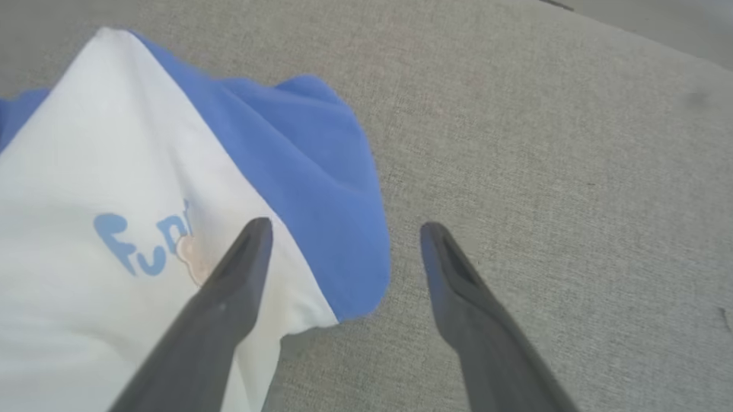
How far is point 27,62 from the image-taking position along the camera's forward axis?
0.178 metres

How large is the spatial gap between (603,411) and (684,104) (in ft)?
0.638

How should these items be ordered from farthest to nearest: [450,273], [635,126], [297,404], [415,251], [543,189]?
[635,126] → [543,189] → [415,251] → [297,404] → [450,273]

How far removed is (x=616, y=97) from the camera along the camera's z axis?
237 mm

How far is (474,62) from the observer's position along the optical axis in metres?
0.224

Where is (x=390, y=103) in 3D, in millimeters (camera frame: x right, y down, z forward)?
(13, -56, 206)

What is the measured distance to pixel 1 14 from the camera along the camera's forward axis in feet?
0.603

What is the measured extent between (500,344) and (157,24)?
22.6 centimetres

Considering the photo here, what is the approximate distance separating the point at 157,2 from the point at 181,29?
0.080 feet

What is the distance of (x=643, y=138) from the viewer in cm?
23.1

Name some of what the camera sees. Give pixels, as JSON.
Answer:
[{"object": "garment", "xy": [35, 289]}]

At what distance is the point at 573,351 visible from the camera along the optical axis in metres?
0.189

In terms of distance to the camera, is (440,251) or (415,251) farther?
(415,251)

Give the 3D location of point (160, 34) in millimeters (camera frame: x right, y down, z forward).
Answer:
(-113, -95, 194)

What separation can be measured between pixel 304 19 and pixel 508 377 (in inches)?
8.22

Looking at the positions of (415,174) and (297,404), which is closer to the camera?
(297,404)

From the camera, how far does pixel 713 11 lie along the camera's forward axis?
750 millimetres

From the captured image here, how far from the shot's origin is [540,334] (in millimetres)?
188
